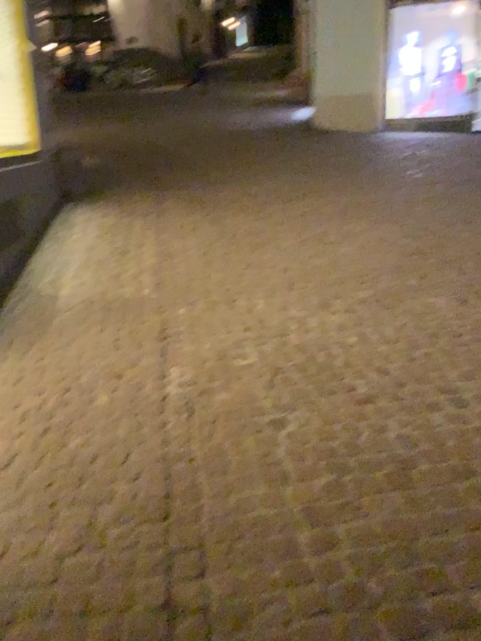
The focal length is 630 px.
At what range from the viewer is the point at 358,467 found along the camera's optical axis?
213 centimetres

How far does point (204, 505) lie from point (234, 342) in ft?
3.82

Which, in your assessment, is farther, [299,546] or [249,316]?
[249,316]

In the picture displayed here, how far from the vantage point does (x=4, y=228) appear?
3.72m

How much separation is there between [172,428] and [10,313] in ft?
4.72

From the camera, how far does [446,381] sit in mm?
2662

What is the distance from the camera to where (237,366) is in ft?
9.30

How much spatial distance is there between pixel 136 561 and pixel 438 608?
0.81 metres

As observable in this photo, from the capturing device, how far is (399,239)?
14.7 ft

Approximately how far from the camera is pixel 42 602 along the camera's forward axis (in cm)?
162

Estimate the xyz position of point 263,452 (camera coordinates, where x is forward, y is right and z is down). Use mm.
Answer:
(2235, 83, 468)

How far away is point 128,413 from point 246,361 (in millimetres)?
645

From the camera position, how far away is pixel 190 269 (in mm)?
4018

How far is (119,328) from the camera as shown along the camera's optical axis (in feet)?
10.6

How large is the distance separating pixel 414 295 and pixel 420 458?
1547 millimetres

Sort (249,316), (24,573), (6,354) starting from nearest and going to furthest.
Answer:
(24,573) → (6,354) → (249,316)

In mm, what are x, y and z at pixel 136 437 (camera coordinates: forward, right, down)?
(2332, -383, 433)

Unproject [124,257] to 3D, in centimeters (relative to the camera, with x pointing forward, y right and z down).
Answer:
(422, -78, -43)

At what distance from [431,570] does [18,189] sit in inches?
134

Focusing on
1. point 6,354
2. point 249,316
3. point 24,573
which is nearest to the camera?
point 24,573

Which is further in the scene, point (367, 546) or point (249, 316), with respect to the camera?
point (249, 316)

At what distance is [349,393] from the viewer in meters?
2.58
